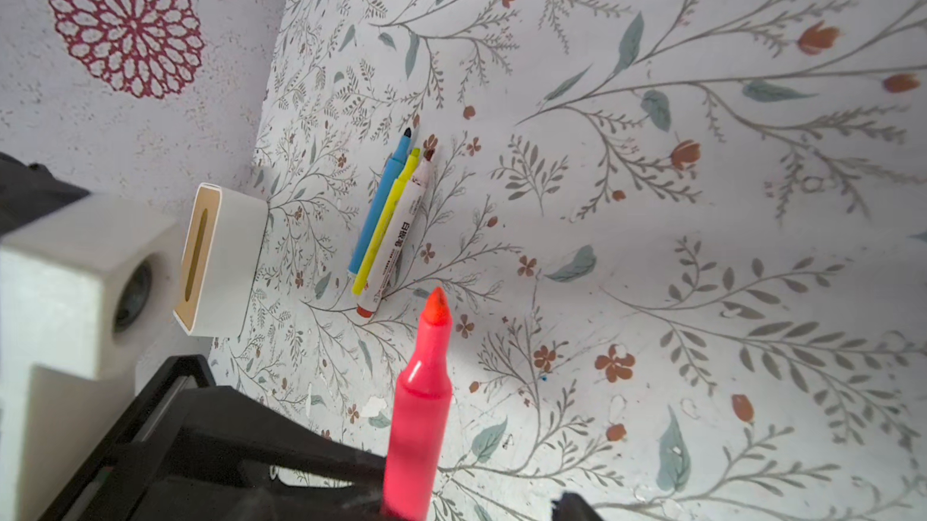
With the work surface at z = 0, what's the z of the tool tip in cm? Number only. 13.0
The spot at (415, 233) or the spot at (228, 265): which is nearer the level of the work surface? spot at (415, 233)
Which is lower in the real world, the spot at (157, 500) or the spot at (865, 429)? spot at (865, 429)
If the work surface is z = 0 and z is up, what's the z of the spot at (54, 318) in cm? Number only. 19.8
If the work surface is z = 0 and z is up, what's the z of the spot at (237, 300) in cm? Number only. 1.6
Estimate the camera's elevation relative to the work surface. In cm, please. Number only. 20.0
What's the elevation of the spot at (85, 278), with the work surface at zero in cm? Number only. 19.5
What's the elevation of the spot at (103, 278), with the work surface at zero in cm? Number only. 19.2
